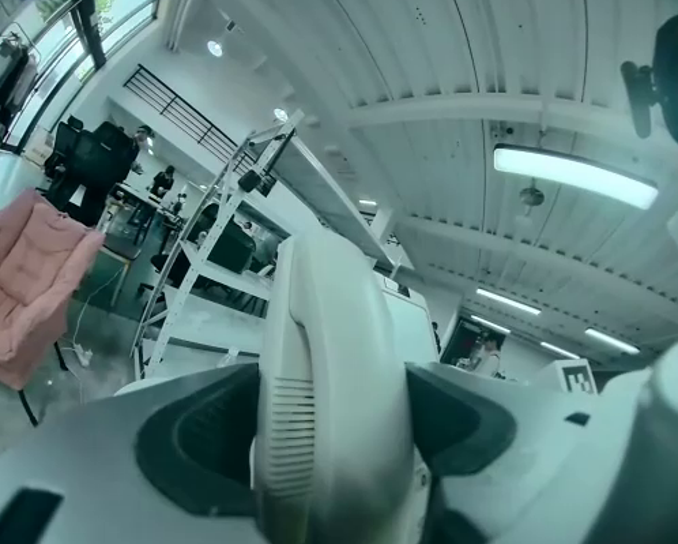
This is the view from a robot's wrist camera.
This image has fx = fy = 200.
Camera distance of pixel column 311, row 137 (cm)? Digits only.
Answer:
582
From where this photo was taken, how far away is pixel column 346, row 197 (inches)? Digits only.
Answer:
58
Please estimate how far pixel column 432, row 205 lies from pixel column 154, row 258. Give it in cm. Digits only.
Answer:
327
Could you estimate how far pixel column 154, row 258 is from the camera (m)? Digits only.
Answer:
1.35
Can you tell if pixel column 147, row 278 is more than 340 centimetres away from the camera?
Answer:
No
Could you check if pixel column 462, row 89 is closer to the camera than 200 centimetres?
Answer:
Yes
